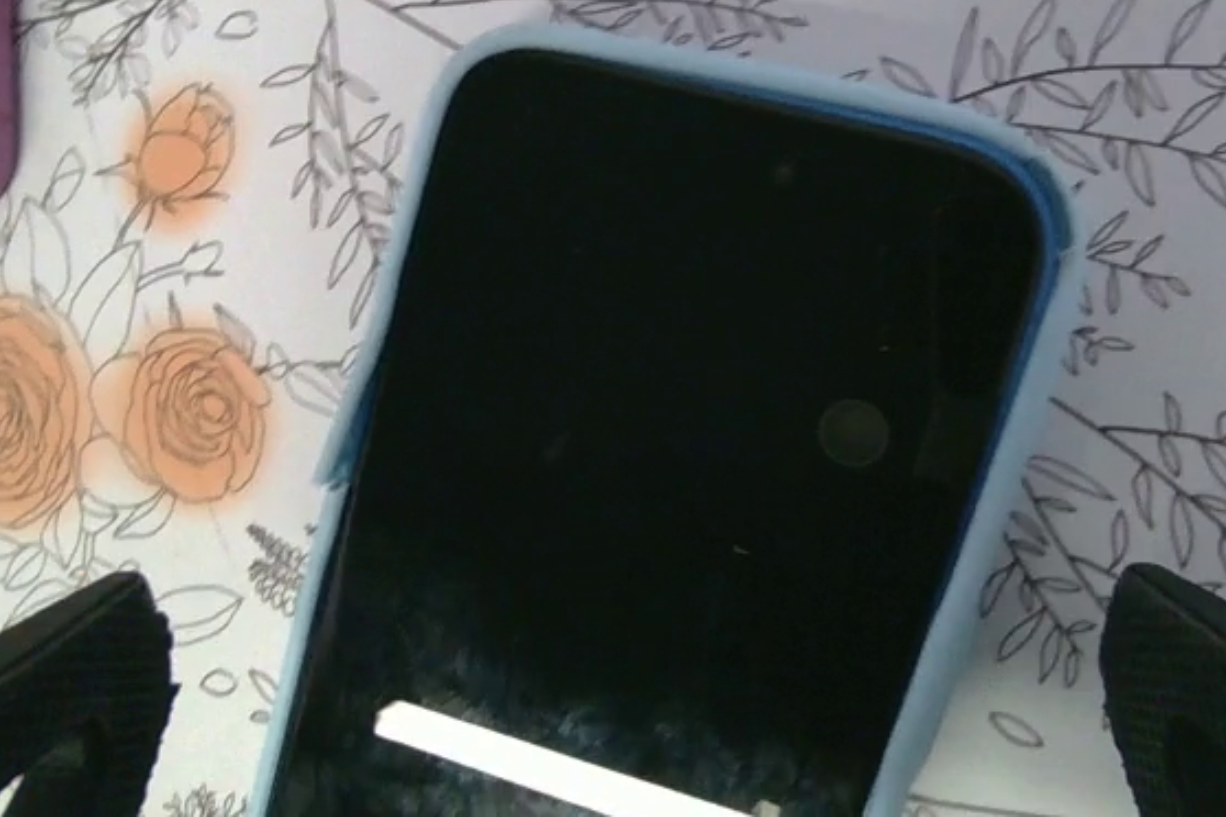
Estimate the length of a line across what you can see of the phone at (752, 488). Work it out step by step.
True size ~ 7.7 cm
Edge pixels: (346, 405), (996, 539)
Apparent size = sqrt((996 - 346)**2 + (539 - 405)**2) = 664 px
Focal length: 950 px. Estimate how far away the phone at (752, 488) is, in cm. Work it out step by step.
Depth = focal length * true size / apparent size = 950 * 7.7 / 664 = 11.0 cm
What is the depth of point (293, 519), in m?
0.14
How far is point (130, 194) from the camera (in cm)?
14.5
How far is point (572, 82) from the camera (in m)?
0.11
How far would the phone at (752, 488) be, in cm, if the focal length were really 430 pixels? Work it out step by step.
Depth = focal length * true size / apparent size = 430 * 7.7 / 664 = 5.0 cm
